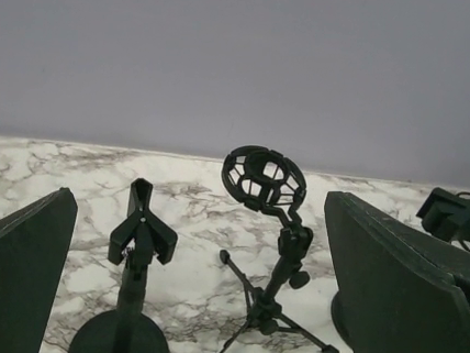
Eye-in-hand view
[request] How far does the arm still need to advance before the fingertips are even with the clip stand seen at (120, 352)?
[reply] Looks like 4.2 cm.
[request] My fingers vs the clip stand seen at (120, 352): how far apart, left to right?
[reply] From here, 9.9 cm left.
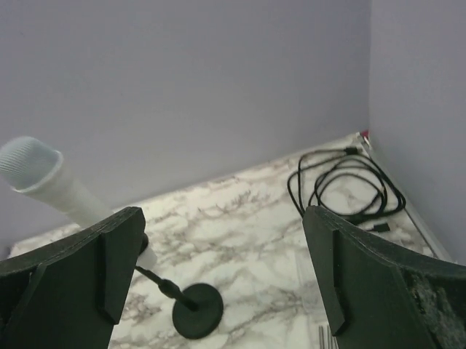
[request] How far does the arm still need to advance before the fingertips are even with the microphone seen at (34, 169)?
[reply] Looks like 8.0 cm.
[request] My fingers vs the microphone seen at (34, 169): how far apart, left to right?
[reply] From here, 16.4 cm left.
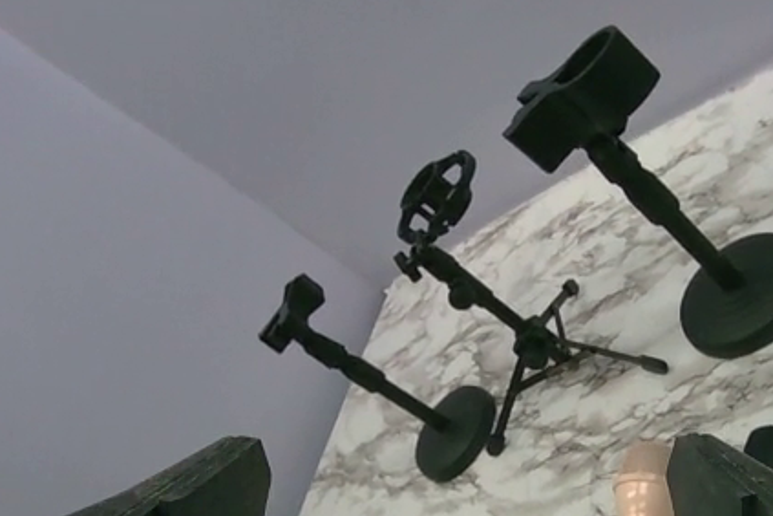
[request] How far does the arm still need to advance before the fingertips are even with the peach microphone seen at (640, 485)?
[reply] Looks like 16.3 cm.
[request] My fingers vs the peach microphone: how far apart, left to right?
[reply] From here, 10.3 cm right.
